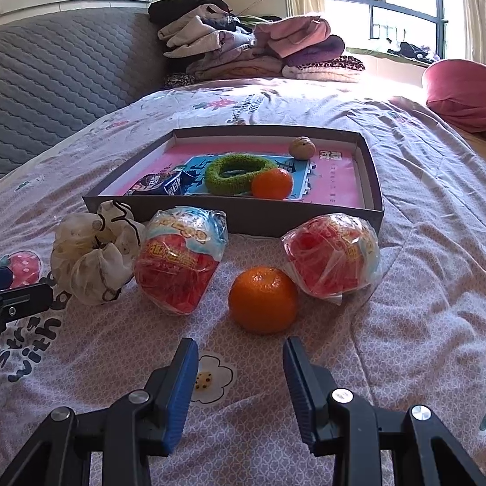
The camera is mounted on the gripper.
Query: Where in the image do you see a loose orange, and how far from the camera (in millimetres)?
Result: column 263, row 299, 143 mm
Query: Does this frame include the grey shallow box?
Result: yep
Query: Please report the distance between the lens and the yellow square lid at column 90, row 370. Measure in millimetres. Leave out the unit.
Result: not in frame
